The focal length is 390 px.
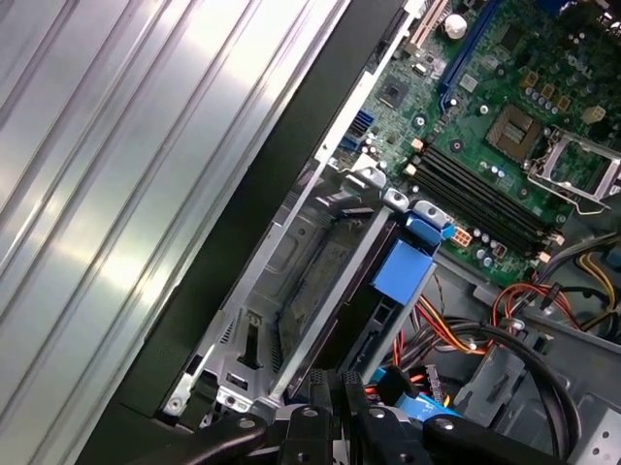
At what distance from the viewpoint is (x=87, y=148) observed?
12.40 inches

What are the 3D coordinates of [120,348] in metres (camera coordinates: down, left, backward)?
(0.095, 0.163, -0.327)

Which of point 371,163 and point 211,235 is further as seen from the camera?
point 371,163

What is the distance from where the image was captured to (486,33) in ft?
1.083

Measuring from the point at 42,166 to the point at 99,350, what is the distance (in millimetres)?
161

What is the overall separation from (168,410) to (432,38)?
1.104ft

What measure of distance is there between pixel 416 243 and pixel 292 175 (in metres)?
0.076

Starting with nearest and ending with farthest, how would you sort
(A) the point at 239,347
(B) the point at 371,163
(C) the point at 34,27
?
(A) the point at 239,347 → (B) the point at 371,163 → (C) the point at 34,27

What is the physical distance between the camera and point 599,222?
34.4cm

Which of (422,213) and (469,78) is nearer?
(422,213)

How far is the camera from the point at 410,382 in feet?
0.500

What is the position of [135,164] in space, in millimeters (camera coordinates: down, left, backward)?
(-62, 147, -320)

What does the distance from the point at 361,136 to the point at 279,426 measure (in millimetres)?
257

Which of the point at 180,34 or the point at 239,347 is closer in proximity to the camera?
the point at 239,347

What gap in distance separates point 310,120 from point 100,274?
254mm

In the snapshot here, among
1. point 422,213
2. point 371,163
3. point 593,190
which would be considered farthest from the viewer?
point 593,190

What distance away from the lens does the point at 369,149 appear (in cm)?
31.8

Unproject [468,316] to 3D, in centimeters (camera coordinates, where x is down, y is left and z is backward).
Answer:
(7.3, -14.7, -35.6)

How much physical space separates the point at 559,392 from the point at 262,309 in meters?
0.226

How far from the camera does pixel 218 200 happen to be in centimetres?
33.0

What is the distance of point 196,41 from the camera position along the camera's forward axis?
1.049ft

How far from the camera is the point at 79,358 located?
324 millimetres

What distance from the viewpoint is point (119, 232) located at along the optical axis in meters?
0.322
